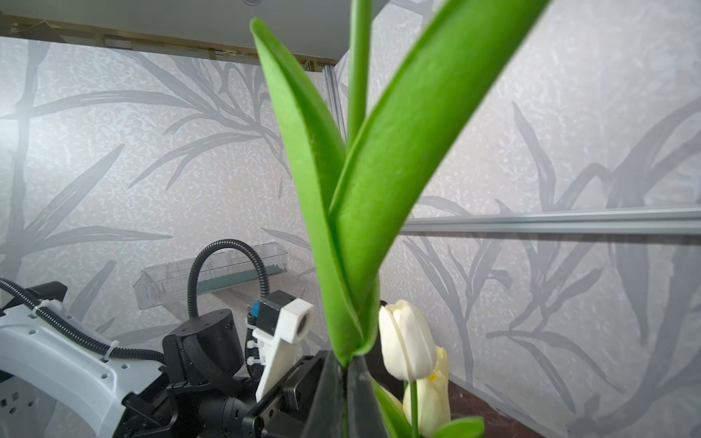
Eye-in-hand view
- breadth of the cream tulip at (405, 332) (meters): 0.03
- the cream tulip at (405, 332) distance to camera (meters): 0.15
